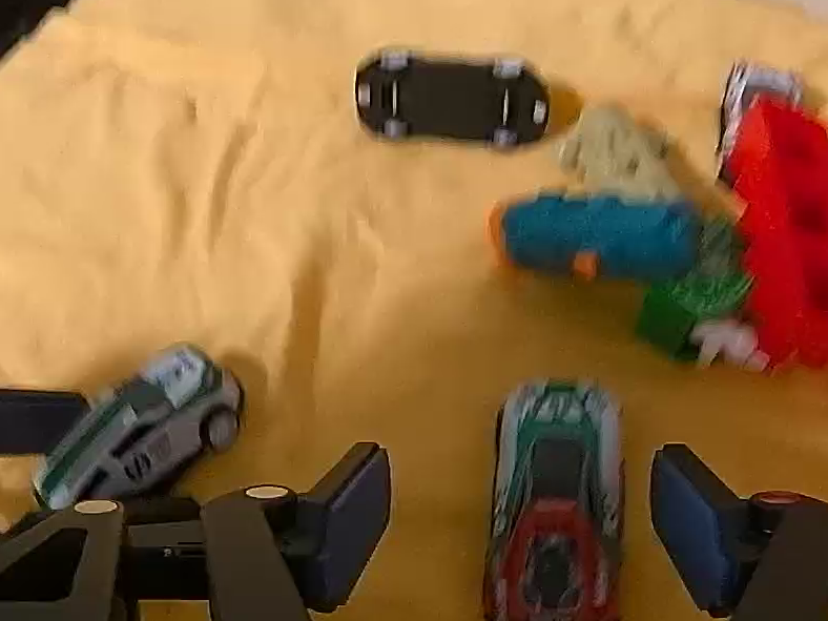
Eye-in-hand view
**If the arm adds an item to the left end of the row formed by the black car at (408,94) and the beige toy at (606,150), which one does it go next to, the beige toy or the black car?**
The black car

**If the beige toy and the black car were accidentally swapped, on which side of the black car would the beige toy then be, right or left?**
Left

